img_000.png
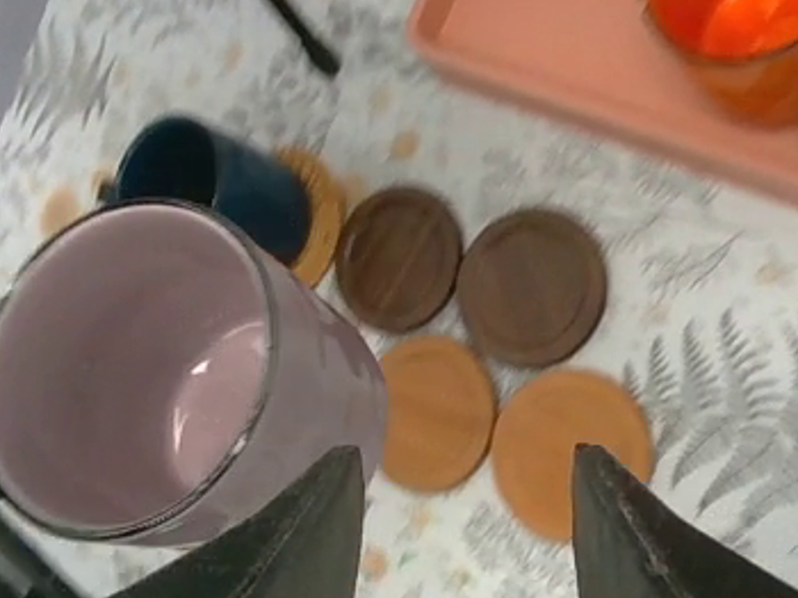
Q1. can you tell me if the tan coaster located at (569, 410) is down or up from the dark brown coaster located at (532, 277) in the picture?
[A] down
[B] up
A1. [A] down

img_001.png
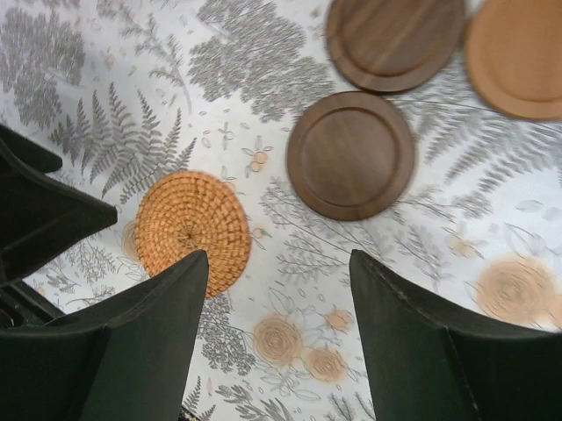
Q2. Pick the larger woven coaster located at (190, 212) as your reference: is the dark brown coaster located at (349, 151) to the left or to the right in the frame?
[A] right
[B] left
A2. [A] right

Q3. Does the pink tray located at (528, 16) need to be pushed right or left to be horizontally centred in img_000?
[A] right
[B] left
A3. [B] left

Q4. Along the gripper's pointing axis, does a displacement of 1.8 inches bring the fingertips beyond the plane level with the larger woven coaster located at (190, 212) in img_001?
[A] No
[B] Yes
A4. [A] No

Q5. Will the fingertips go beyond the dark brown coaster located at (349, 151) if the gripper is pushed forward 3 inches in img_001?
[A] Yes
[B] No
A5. [B] No

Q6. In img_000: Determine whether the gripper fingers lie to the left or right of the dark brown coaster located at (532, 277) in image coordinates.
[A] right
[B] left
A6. [B] left

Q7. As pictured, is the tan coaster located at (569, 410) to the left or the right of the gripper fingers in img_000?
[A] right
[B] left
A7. [A] right

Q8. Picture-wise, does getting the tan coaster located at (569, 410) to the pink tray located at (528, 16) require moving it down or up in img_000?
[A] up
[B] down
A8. [A] up

